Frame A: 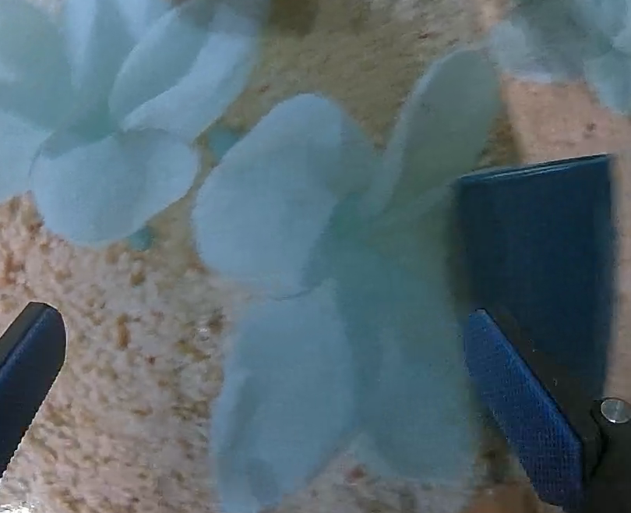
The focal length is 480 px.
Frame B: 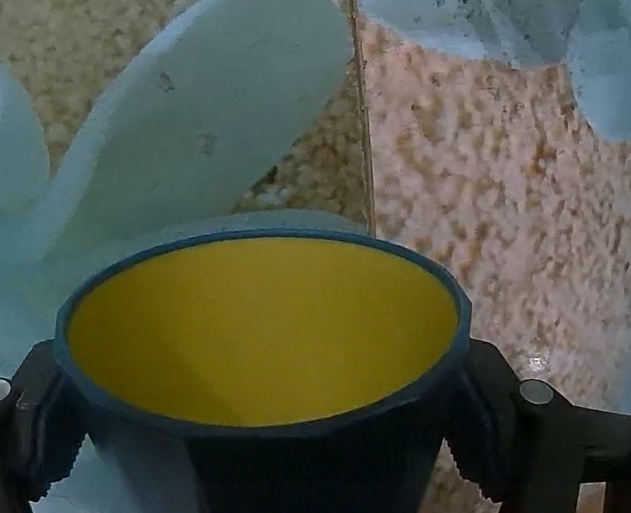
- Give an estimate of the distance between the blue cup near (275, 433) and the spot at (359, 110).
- 9.4 centimetres.
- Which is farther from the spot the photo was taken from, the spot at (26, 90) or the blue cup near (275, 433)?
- The spot at (26, 90).
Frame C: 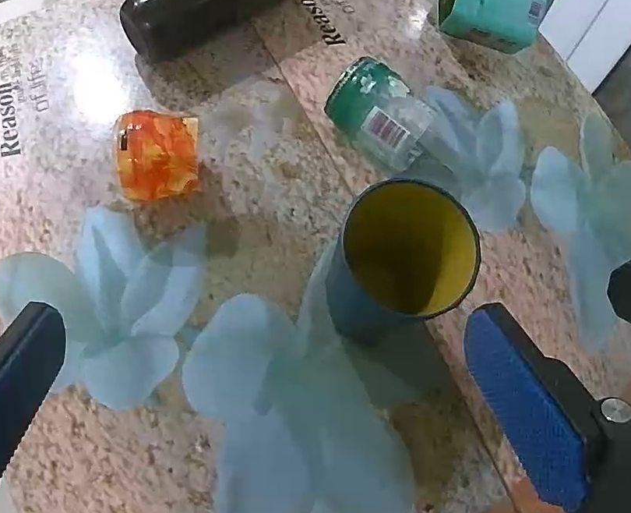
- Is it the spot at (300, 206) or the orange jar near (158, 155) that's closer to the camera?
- The orange jar near (158, 155).
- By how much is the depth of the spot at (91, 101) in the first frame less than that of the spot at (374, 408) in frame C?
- 14.3 centimetres.
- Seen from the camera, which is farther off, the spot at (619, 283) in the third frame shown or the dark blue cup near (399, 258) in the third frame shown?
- The dark blue cup near (399, 258) in the third frame shown.
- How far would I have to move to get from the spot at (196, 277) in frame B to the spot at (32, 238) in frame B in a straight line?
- 5.0 centimetres.
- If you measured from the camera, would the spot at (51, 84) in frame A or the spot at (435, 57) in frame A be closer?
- The spot at (51, 84) in frame A.
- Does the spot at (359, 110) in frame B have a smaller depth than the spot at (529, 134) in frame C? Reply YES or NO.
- YES.
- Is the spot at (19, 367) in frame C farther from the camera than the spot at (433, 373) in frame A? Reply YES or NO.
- NO.
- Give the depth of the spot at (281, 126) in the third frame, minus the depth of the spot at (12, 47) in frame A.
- 21.7 centimetres.
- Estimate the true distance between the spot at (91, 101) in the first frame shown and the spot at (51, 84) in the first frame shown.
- 2.1 centimetres.
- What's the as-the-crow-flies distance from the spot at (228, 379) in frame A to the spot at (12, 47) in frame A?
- 17.9 centimetres.
